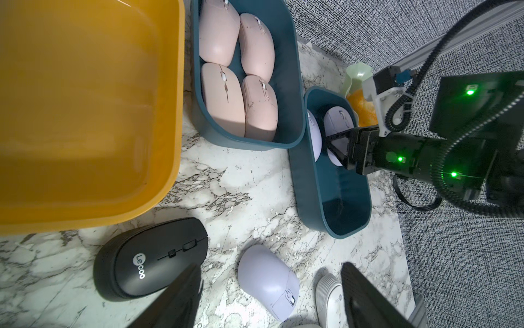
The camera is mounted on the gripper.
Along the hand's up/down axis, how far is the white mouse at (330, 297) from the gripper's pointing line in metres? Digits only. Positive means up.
-0.225
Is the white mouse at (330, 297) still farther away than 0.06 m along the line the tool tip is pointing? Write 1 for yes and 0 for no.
1
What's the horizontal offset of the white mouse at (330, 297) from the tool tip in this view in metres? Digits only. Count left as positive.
-0.102
